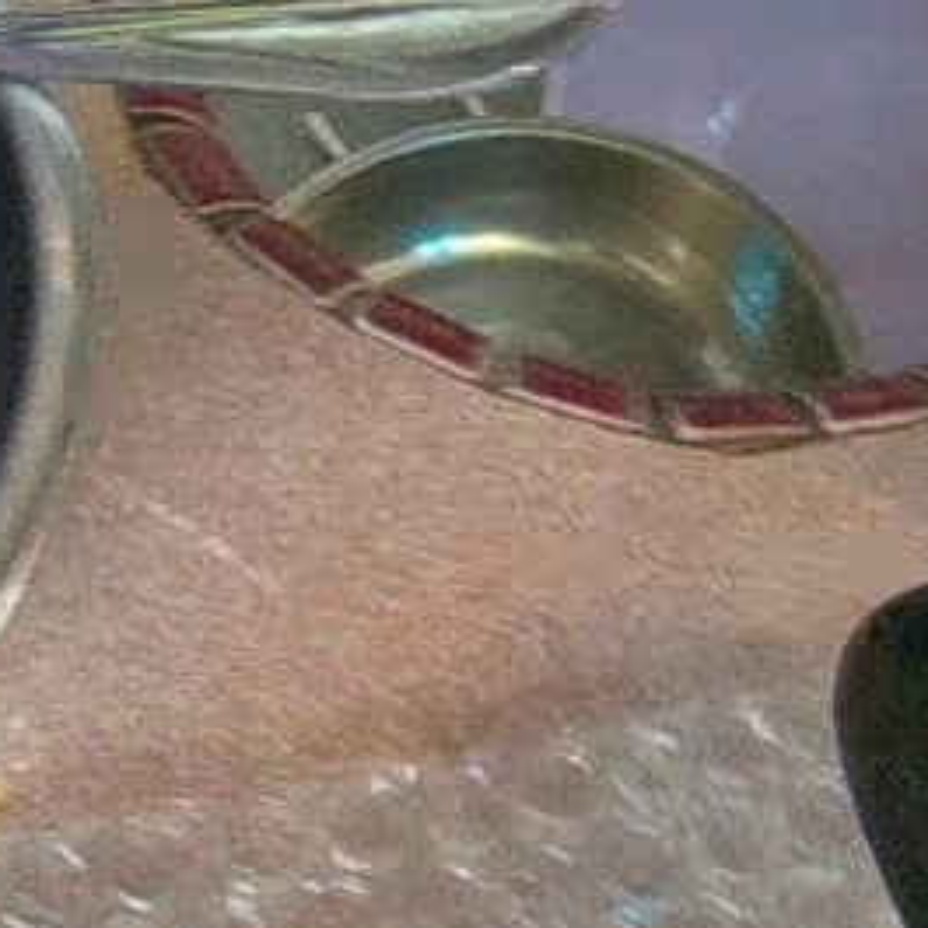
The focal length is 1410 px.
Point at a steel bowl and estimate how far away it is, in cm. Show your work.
Location: (586, 246)
Endpoints: (318, 177), (849, 320)
Span in the image = √((849 - 318)² + (320 - 177)²) = 550 px
Physical span ≈ 13.9 cm
Depth = focal length × physical span / span in the image = 1410 × 13.9 / 550 = 35.6 cm
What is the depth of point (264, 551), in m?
0.167
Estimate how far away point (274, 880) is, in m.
0.147
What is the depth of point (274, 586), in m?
0.165
